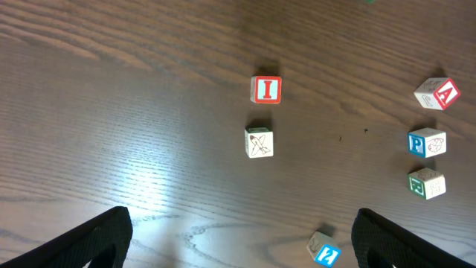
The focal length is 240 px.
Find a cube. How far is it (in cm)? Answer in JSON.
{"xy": [436, 93], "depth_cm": 30.0}
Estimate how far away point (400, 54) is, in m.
0.32
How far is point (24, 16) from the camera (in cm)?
25.6
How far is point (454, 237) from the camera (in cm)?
39.5
